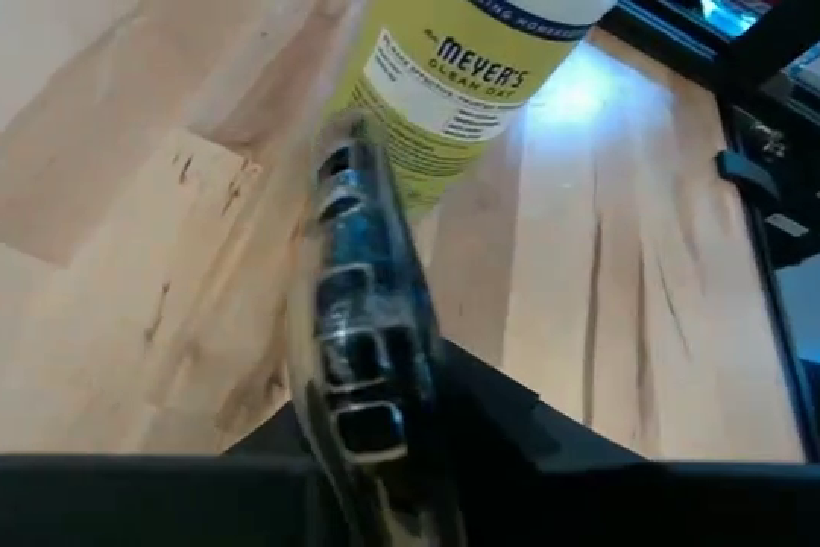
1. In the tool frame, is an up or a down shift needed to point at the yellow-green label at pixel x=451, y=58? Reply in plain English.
For pointing at the yellow-green label at pixel x=451, y=58, the required vertical shift in the gripper frame is up.
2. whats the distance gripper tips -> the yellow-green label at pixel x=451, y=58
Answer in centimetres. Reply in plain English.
From the fingertips, the distance to the yellow-green label at pixel x=451, y=58 comes to 10.7cm.
